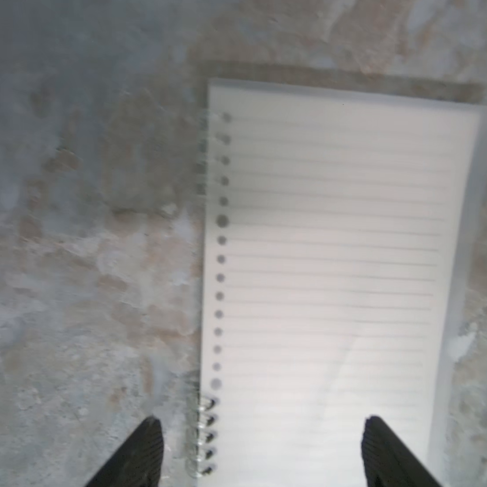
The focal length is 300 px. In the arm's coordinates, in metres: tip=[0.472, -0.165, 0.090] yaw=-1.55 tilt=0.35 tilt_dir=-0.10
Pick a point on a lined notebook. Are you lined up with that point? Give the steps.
Lined notebook: at (330, 287)
Spot straight below the gripper: (256, 331)
Error right in the image ≈ 0.044 m
Error up in the image ≈ 0.025 m
Image right, in the arm's axes = (cos(yaw), sin(yaw)) = (cos(-1.55), sin(-1.55)) = (0.021, -1.000)
Image up, in the arm's axes = (-sin(yaw), cos(yaw)) = (1.000, 0.021)
Move = error right * image right + error up * image up = 0.044 * (0.021, -1.000) + 0.025 * (1.000, 0.021) = (0.026, -0.043) m
Target = tip + move = (0.472, -0.165) + (0.026, -0.043) = (0.498, -0.208) m
Distance to move = sqrt(0.026^2 + (-0.043)^2) = 0.050 m
Lined up (within 0.02 m)? 0.050 >= 0.02, so no
